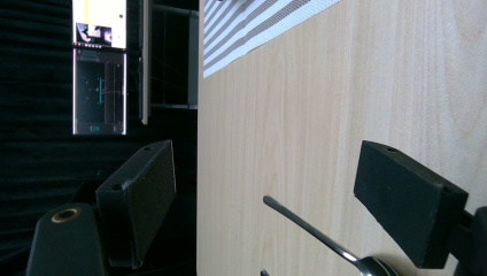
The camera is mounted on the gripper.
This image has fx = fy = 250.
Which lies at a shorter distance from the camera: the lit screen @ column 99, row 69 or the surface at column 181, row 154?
Looks like the lit screen @ column 99, row 69.

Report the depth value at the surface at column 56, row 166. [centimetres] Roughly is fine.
Around 193 cm.

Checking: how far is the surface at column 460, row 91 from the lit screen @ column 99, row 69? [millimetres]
Around 2164 mm, point to point.

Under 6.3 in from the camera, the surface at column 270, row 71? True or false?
False

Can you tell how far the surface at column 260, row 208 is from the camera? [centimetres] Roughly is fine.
31 cm.

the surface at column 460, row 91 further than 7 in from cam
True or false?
False

